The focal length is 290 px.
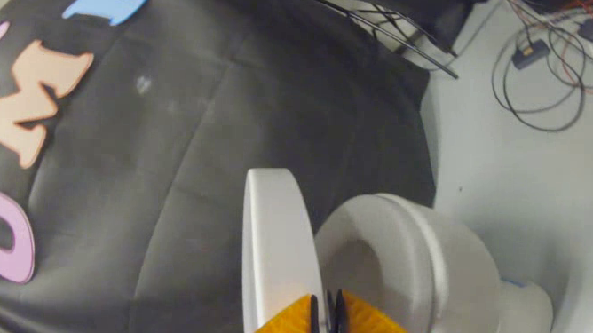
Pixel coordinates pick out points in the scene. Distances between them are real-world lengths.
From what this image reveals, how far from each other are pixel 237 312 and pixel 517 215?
2.211ft

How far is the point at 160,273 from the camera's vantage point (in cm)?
56.3

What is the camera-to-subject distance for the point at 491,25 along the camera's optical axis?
67.0 cm

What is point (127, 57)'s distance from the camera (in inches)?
25.28

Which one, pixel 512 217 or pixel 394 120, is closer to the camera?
pixel 512 217

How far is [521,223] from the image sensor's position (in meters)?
0.460

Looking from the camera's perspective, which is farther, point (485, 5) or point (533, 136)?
point (485, 5)

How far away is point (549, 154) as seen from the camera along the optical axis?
0.427m

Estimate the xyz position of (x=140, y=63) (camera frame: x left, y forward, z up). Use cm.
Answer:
(41.6, 64.8, 31.7)

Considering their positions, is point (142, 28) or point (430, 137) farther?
point (430, 137)

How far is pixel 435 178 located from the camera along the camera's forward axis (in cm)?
83.0

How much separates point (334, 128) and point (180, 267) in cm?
53.2

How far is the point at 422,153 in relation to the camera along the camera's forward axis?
32.09 inches

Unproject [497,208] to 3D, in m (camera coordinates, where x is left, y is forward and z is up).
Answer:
(-0.457, 0.544, -0.102)

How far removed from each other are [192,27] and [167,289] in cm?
77.3

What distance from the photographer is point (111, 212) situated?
567mm

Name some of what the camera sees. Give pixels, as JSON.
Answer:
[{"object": "raised toilet lid", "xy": [272, 237]}]

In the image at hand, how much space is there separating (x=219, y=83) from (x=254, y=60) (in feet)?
0.388
